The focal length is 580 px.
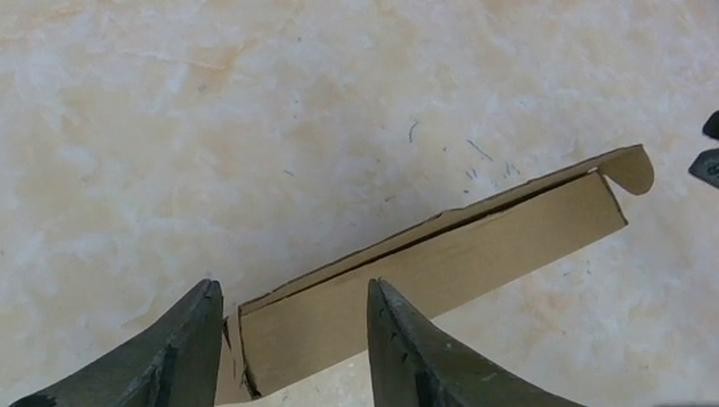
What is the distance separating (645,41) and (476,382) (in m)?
0.57

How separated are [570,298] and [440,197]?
11.8 centimetres

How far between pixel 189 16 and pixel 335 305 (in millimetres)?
276

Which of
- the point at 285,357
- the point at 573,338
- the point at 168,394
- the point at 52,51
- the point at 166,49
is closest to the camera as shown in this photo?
the point at 168,394

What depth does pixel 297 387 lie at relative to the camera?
1.094 feet

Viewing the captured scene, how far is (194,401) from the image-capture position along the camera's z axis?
0.10 m

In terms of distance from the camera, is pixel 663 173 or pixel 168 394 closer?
pixel 168 394

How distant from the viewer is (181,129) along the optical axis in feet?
1.21

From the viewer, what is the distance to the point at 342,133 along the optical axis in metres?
0.41

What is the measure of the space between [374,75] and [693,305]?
0.30m

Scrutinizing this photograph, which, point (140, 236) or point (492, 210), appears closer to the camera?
point (492, 210)

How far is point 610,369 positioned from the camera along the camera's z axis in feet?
1.37

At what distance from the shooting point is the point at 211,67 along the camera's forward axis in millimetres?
393

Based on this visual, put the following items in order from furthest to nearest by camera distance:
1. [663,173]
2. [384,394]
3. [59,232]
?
1. [663,173]
2. [59,232]
3. [384,394]

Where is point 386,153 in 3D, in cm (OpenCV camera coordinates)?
(1.8, -3.5, 41.7)

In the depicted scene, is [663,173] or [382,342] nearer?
[382,342]

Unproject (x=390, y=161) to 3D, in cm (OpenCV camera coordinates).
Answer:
(2.0, -3.0, 41.6)

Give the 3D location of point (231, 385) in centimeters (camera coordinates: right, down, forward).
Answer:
(-4.6, 6.5, 20.0)

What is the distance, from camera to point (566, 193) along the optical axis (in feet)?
0.91

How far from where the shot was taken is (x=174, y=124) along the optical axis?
36.7 centimetres

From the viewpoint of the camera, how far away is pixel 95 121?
0.35 m

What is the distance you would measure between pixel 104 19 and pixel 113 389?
14.42 inches

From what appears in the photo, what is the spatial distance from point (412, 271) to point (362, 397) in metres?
0.14
